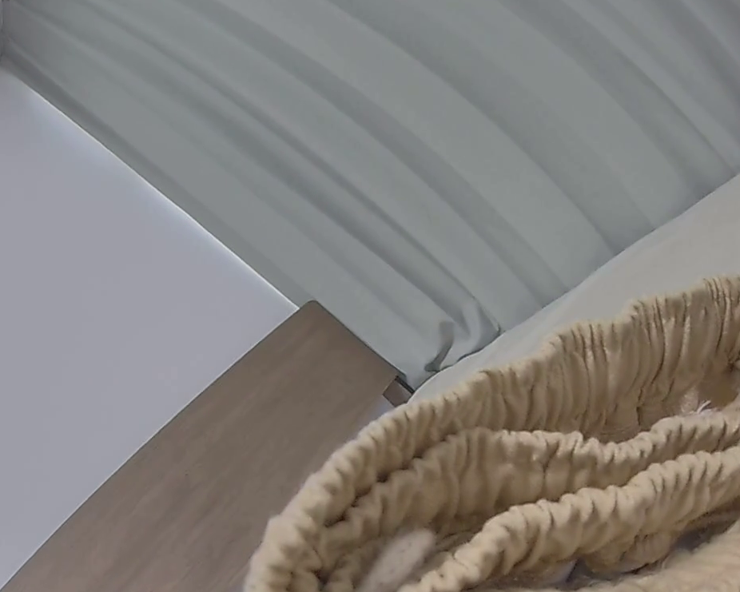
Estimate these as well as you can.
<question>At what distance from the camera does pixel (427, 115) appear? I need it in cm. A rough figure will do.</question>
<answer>Pixel (427, 115) lies at roughly 97 centimeters from the camera.</answer>
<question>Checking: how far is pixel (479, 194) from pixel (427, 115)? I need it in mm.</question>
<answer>Measured point to point, pixel (479, 194) and pixel (427, 115) are 218 millimeters apart.</answer>
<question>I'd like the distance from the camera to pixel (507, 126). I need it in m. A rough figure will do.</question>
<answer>The z-distance from the camera to pixel (507, 126) is 0.92 meters.</answer>
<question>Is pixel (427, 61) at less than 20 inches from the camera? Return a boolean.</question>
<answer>False</answer>
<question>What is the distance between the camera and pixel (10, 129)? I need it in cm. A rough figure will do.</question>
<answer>From the viewpoint of this photo, pixel (10, 129) is 136 centimeters away.</answer>
